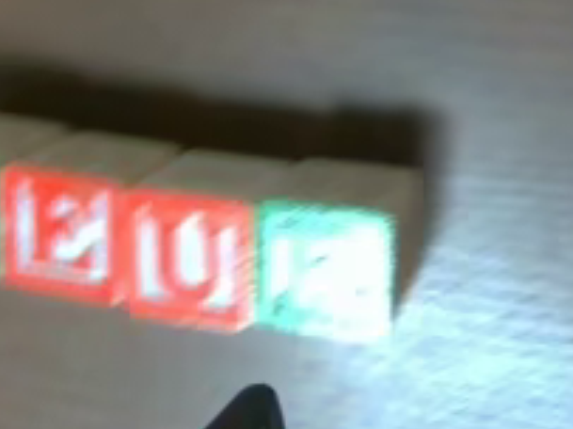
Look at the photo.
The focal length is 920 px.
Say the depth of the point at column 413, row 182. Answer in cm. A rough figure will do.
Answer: 21
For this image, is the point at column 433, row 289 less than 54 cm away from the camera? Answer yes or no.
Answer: yes
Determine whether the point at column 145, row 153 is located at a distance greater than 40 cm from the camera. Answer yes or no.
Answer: no
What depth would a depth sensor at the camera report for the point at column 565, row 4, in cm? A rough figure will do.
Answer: 19
